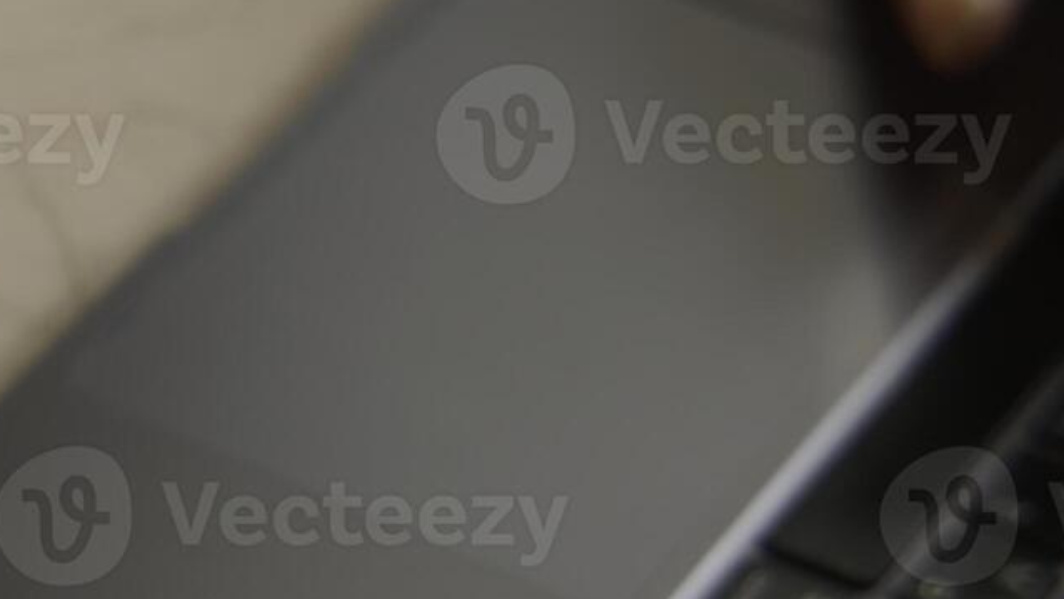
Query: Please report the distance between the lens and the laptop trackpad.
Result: Roughly 21.9 in.
